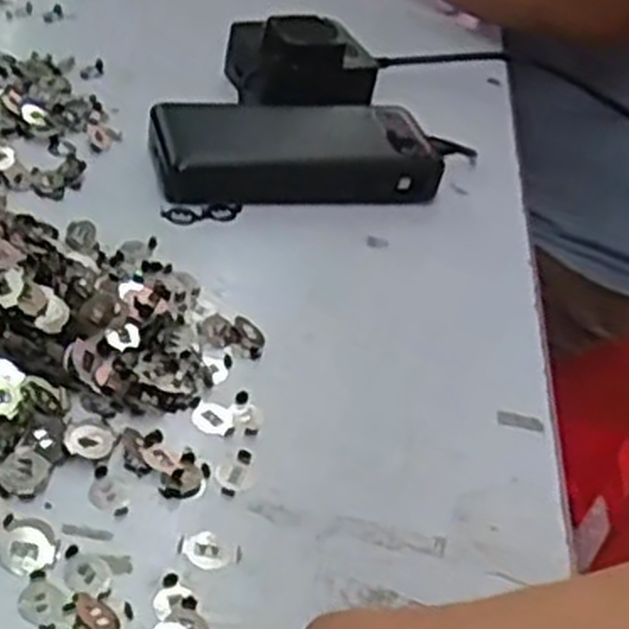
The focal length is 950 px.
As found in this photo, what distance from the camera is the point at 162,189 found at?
1.690ft

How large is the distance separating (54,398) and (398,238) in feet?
0.756

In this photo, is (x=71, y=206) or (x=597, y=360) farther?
(x=597, y=360)

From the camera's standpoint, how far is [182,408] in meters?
0.395

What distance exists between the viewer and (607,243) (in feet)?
2.846

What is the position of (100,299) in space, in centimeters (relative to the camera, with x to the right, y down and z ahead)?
(-9.3, -0.7, 40.9)

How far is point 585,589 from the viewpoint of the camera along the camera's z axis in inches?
10.63

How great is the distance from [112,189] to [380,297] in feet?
0.505

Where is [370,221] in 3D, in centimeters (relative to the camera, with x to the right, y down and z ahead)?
(2.8, -4.9, 53.7)

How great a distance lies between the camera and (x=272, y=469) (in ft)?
1.239

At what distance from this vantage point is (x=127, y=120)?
1.890 ft

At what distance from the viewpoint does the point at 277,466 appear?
0.380 metres

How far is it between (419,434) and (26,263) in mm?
181

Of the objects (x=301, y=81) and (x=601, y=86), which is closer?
(x=301, y=81)

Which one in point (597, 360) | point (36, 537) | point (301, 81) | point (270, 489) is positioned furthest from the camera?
point (597, 360)

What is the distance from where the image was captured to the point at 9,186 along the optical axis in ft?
1.630

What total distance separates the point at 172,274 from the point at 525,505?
7.64 inches

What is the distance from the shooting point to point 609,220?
0.856 m

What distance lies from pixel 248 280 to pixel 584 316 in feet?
1.673

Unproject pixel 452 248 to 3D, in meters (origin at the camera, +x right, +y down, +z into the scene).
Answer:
(0.072, -0.034, 0.539)

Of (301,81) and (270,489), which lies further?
(301,81)

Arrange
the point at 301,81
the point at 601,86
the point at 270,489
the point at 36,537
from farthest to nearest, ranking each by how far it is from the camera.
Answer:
the point at 601,86 > the point at 301,81 > the point at 270,489 > the point at 36,537

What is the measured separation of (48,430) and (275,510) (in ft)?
0.309
